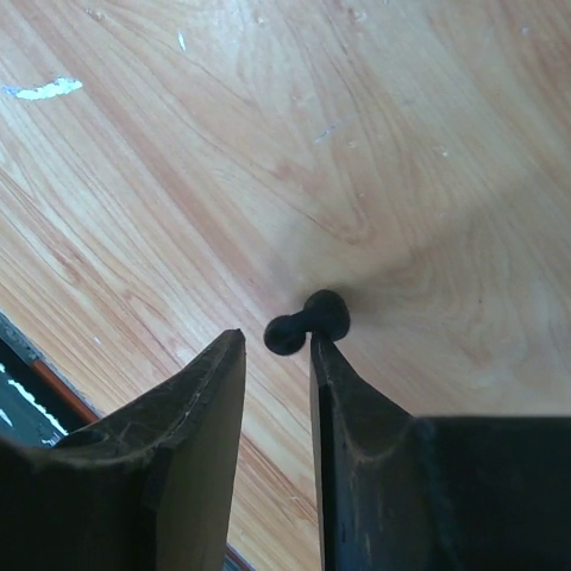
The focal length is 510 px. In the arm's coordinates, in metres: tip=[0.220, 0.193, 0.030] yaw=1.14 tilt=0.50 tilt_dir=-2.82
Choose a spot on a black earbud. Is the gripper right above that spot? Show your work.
Black earbud: at (324, 318)
Where the gripper would land: (284, 332)
Error right in the image ≈ 0.011 m
Error up in the image ≈ 0.004 m
Image right, in the arm's axes = (cos(yaw), sin(yaw)) = (cos(1.14), sin(1.14)) = (0.418, 0.909)
Image up, in the arm's axes = (-sin(yaw), cos(yaw)) = (-0.909, 0.418)
Move = error right × image right + error up × image up = 0.011 × (0.418, 0.909) + 0.004 × (-0.909, 0.418) = (0.001, 0.012) m
Goal = tip + move = (0.220, 0.193) + (0.001, 0.012) = (0.221, 0.205) m
Length of the move = √(0.001² + 0.012²) = 0.012 m
Lined up (within 0.02 m)? 0.012 < 0.02, so yes
